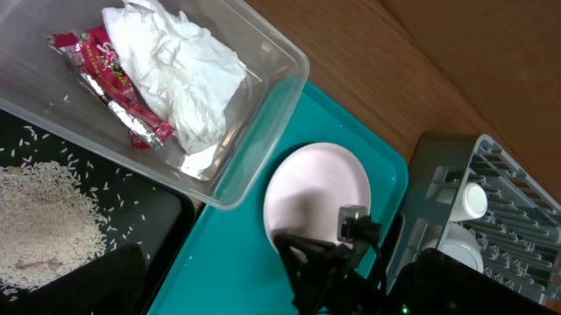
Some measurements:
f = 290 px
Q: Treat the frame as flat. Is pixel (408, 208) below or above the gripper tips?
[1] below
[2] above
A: 2
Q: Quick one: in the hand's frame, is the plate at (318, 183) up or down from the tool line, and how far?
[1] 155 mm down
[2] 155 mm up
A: 1
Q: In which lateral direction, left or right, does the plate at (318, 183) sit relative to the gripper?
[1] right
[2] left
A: 1
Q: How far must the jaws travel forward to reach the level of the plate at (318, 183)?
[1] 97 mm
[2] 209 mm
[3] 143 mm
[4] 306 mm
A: 4
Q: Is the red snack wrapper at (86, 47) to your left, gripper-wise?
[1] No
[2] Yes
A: 2
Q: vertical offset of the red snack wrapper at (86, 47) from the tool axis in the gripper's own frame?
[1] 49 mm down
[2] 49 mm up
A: 2
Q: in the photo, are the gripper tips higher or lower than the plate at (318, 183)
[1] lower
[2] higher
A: 1
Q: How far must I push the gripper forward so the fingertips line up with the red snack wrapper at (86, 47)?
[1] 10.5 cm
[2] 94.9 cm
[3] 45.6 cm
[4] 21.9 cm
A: 4
